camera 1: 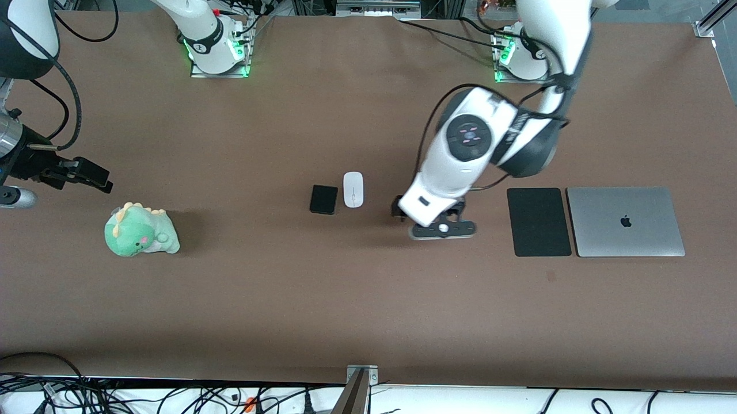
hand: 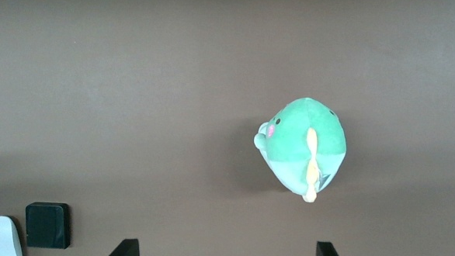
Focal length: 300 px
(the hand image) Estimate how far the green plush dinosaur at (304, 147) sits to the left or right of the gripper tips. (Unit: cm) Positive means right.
7.8

